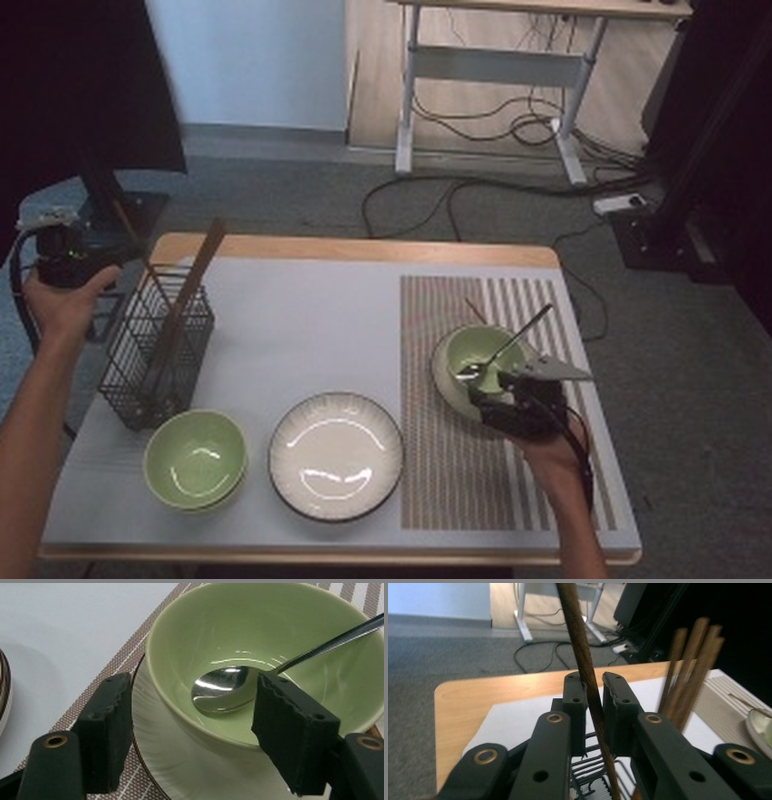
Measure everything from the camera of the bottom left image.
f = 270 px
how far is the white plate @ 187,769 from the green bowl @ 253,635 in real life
Approximately 4.1 in.
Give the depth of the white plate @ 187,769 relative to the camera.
Approximately 6.5 in.
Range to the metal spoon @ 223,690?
Approximately 7.1 in.
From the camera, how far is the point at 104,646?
Approximately 9.5 in.
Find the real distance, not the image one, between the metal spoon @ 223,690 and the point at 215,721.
Approximately 0.8 in.
